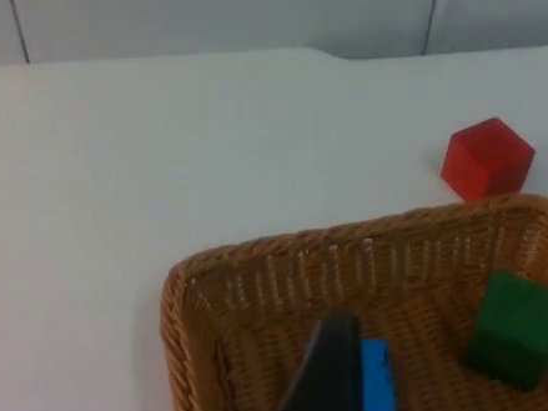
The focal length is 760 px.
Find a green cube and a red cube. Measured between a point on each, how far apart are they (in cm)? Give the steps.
Green cube: at (521, 315), depth ≈ 48.2 cm
Red cube: at (487, 161), depth ≈ 60.0 cm
Gap across the image ≈ 9.5 cm
Depth gap = 60.0 − 48.2 = 11.8 cm
Straight-line distance = √(gap across the image² + depth gap²) = √(9.5² + 11.8²) = 15.1 cm
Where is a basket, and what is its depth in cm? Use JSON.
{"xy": [242, 305], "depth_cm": 52.0}
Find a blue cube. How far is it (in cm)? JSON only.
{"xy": [378, 407], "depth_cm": 43.5}
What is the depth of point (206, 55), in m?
0.755
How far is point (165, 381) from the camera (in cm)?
50.3
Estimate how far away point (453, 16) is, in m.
0.791
